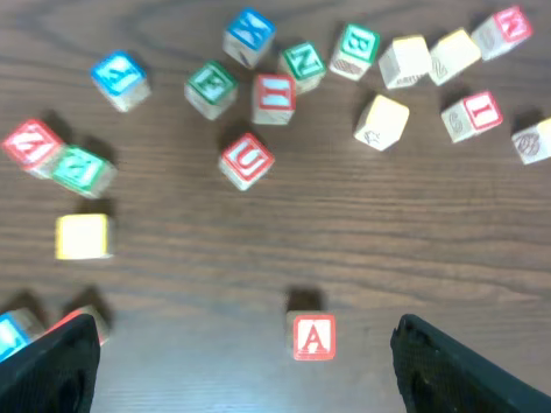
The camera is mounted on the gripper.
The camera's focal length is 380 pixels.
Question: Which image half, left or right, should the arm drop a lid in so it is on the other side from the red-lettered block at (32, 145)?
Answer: right

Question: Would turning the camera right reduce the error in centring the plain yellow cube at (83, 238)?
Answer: no

